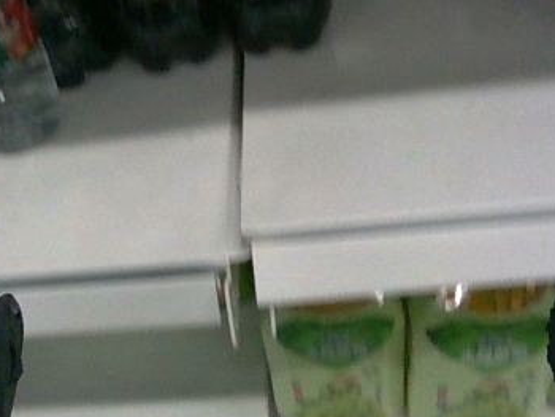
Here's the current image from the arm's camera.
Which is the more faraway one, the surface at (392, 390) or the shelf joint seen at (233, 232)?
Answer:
the surface at (392, 390)
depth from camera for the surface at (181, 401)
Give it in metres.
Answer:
0.535 m
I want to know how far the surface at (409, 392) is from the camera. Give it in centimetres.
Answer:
47.4 cm
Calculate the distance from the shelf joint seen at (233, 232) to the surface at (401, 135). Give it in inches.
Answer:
4.1 in
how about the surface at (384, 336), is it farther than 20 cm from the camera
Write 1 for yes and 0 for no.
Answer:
1
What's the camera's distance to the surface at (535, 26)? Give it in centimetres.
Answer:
41.4 cm
